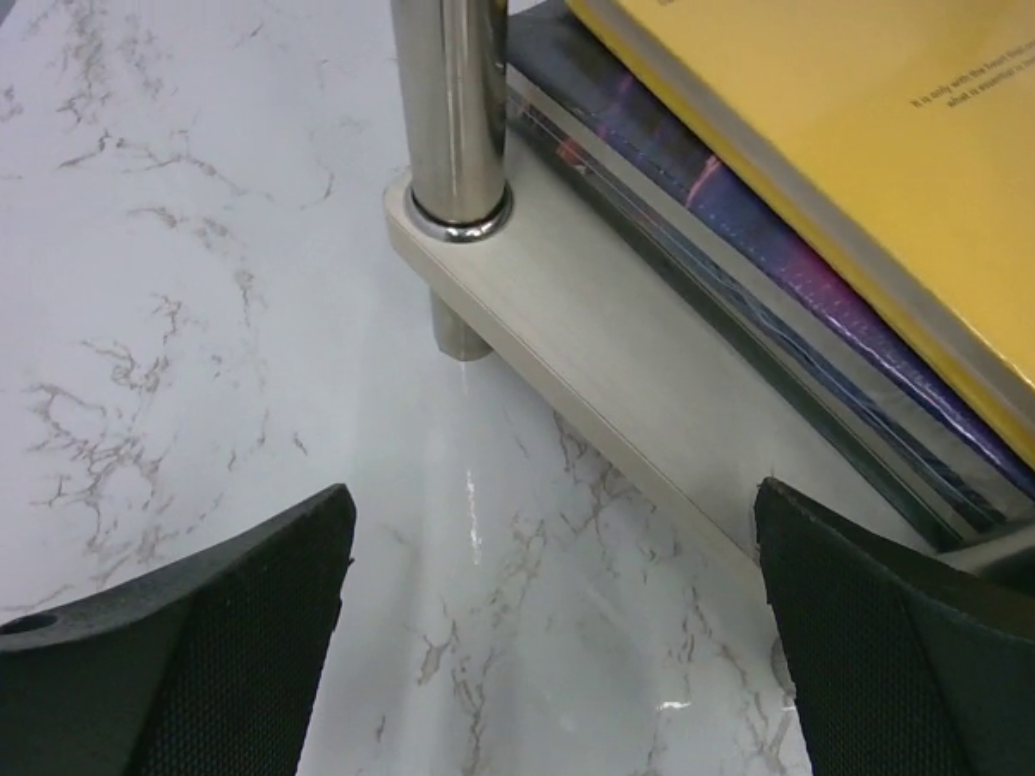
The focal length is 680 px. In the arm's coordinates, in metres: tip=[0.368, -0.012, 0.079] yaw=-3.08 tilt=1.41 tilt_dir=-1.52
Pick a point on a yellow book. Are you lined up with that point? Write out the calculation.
Yellow book: pixel (922, 136)
Going straight down, the gripper lands at: (536, 588)
Gap right in the image ≈ 0.076 m
Gap up in the image ≈ 0.064 m
Image right, in the arm's axes = (cos(yaw), sin(yaw)) = (cos(-3.08), sin(-3.08)) = (-0.998, -0.062)
Image up, in the arm's axes = (-sin(yaw), cos(yaw)) = (0.062, -0.998)
Move = gap right × image right + gap up × image up = 0.076 × (-0.998, -0.062) + 0.064 × (0.062, -0.998) = (-0.072, -0.069) m
Target = tip + move = (0.368, -0.012) + (-0.072, -0.069) = (0.296, -0.081) m
Length of the move = √((-0.072)² + (-0.069)²) = 0.100 m
Lined up (within 0.02 m)? 0.100 ≥ 0.02, so no
